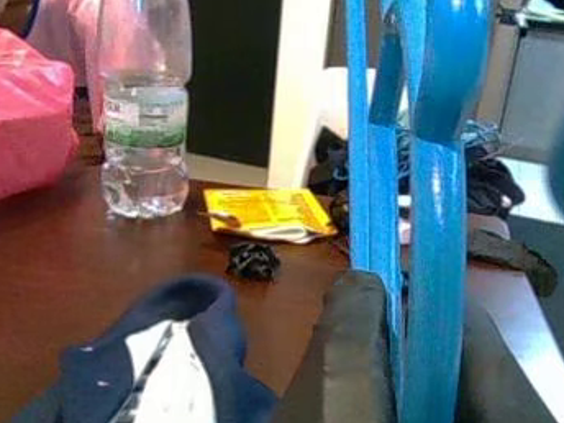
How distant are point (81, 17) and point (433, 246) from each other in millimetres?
951

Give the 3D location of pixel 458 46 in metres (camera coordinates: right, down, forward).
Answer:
(0.017, -0.015, 0.061)

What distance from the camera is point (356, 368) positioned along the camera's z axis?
0.234 feet

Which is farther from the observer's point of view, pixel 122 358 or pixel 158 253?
pixel 158 253

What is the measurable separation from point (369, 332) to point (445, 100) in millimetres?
29

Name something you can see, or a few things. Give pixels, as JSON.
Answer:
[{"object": "blue hanger", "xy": [435, 166]}]

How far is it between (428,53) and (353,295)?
0.037 metres

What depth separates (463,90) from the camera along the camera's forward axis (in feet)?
0.209

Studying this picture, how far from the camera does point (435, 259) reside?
0.063 m

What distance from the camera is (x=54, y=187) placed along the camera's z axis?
66.5cm

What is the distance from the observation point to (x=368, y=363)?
0.237 ft

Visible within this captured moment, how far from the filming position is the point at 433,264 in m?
0.063

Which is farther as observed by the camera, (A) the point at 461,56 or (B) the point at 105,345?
(B) the point at 105,345

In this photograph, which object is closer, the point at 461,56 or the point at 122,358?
the point at 461,56

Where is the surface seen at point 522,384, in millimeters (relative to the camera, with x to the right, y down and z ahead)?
(26, 19, 69)

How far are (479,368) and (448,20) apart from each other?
36mm

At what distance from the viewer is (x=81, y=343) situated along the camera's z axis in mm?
417

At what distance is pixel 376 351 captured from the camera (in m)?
0.074
